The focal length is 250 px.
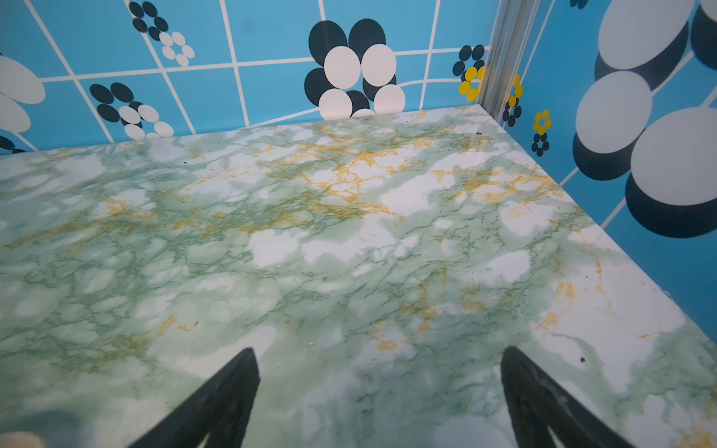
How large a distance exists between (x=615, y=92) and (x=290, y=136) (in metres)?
0.39

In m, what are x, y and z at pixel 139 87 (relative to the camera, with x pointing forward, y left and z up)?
(0.355, 0.340, 0.172)

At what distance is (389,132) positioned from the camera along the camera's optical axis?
0.36 meters

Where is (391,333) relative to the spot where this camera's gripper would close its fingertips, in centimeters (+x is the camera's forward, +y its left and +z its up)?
(8.3, -1.0, -2.7)

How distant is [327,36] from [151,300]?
360 millimetres

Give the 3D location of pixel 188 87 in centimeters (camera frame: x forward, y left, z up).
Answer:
(36.5, 27.9, 17.7)

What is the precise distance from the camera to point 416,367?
164 millimetres

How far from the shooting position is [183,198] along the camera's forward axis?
0.898 ft

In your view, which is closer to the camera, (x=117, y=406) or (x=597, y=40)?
(x=117, y=406)

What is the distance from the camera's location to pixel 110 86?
0.35m

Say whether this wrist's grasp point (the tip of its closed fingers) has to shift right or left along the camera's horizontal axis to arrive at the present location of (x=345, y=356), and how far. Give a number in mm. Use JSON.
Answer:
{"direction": "left", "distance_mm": 21}

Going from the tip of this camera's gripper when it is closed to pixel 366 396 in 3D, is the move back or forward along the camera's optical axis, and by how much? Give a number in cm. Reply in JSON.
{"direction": "forward", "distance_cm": 5.9}

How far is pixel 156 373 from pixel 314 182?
197 millimetres

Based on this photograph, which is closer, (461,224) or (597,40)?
(461,224)

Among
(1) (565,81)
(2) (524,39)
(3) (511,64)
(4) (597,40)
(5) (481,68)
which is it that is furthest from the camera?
(5) (481,68)

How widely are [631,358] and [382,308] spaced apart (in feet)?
0.55

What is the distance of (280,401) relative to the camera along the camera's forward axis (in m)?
0.15

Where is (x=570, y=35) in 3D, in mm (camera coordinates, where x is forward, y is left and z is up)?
(305, -233, 208)

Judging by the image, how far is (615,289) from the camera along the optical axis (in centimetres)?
19.7

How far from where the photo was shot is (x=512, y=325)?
180 mm

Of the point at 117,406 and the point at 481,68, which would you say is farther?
the point at 481,68

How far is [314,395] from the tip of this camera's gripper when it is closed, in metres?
0.09

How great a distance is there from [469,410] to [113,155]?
480 millimetres

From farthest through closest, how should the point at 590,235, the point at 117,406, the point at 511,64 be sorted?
the point at 511,64 > the point at 590,235 > the point at 117,406

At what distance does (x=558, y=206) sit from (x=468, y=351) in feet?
0.59

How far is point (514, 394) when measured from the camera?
0.09 meters

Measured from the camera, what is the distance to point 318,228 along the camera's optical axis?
0.798 feet
